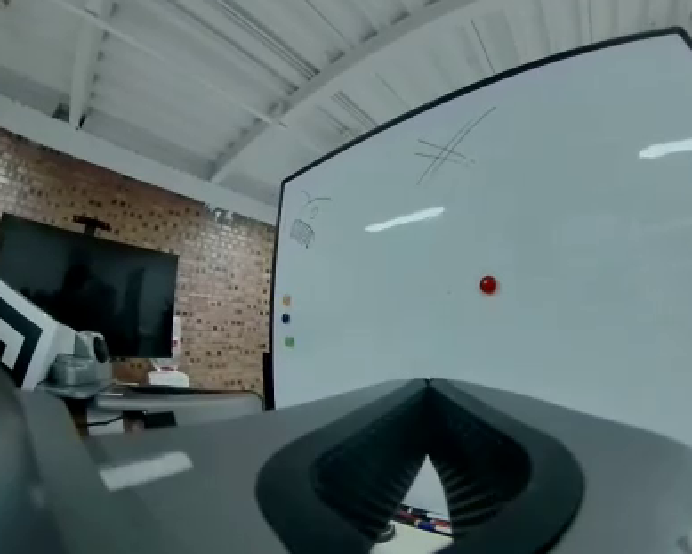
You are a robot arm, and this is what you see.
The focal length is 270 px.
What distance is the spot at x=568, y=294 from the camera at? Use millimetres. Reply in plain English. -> Its depth is about 314 mm.
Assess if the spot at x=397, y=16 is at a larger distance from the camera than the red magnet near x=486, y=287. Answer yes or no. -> Yes.
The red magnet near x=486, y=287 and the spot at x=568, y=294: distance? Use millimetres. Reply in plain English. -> They're about 136 mm apart.
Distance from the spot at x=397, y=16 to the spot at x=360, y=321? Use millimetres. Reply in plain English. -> Around 1823 mm, point to point.
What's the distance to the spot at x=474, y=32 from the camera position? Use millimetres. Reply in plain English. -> Depth: 1232 mm.
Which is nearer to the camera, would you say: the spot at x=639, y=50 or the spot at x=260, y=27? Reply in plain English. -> The spot at x=639, y=50 is closest.
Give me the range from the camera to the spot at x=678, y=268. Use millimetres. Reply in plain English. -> It's about 193 mm away.
